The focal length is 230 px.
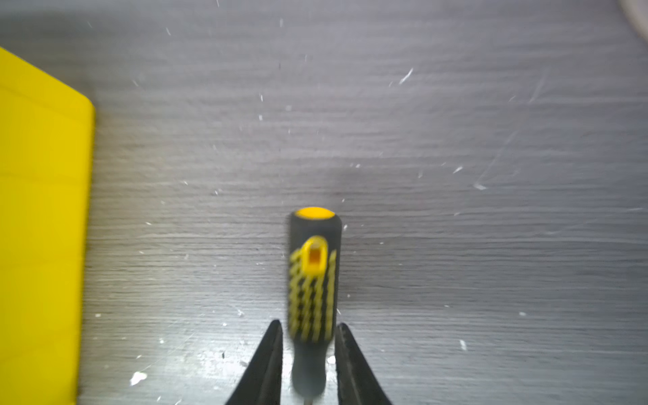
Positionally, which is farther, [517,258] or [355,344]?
[517,258]

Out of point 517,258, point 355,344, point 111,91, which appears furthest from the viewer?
point 111,91

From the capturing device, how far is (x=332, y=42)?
161 millimetres

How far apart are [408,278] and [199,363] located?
146 millimetres

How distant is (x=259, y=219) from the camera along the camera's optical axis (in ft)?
0.503

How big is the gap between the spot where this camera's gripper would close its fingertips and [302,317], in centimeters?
0.8

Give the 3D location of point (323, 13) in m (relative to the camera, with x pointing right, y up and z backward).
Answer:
(0.006, 0.127, -0.163)

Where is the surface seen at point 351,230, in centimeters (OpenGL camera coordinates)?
(2.3, -1.8, -15.0)

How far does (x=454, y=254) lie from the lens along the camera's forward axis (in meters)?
0.145

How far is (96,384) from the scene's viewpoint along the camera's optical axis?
0.151 m

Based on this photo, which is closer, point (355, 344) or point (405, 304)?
point (355, 344)

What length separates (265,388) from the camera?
0.064 meters

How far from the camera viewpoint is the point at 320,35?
6.37 inches

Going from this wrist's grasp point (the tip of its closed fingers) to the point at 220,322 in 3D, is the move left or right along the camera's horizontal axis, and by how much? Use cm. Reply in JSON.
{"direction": "left", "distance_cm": 6.2}

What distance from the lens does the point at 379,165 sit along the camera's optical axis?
15.2 cm

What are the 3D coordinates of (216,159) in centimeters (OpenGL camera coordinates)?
(-6.9, 2.7, -15.8)

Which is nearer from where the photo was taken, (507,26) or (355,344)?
(355,344)

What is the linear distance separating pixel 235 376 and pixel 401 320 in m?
0.112

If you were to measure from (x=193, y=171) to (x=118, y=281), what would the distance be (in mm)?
87

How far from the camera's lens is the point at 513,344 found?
13.9 centimetres

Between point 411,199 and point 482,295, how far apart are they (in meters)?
0.070

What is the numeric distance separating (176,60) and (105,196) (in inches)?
4.14

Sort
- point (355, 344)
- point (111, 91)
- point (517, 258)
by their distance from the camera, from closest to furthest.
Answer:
1. point (355, 344)
2. point (517, 258)
3. point (111, 91)

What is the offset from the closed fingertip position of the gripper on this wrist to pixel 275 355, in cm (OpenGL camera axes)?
(-1.2, 0.2, 1.7)

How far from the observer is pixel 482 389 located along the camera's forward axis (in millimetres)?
138

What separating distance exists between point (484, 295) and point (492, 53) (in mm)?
151

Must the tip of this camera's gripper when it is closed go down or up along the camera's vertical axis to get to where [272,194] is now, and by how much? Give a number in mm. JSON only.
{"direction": "up", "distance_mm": 55}
